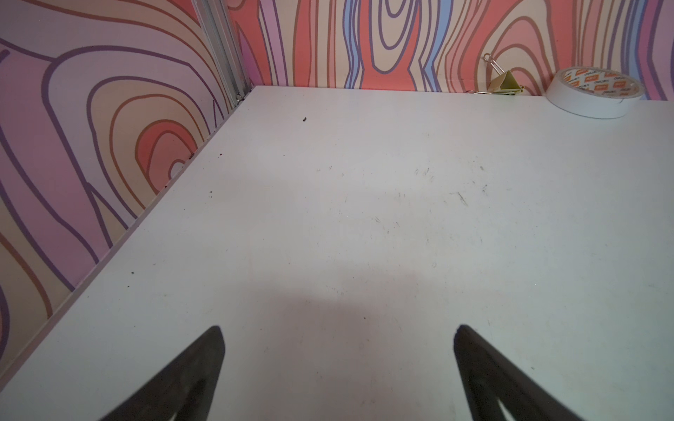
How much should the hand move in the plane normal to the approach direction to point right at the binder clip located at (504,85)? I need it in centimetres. 24.9 right and 8.1 up
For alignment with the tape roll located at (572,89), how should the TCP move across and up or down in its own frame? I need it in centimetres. 29.8 right and 7.8 up
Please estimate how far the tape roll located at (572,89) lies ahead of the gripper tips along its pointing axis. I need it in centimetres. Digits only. 26.7
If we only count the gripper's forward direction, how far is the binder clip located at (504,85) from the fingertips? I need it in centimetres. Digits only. 32.9
